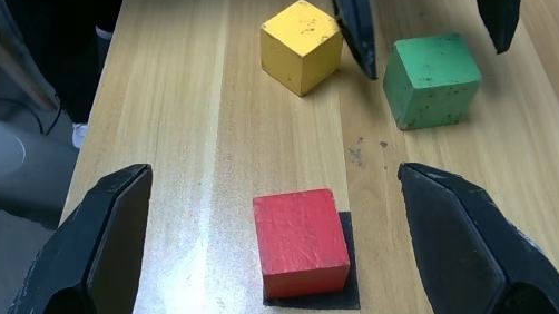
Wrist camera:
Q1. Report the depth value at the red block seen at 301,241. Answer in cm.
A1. 19.5 cm

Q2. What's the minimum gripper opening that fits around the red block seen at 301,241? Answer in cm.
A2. 3.8 cm

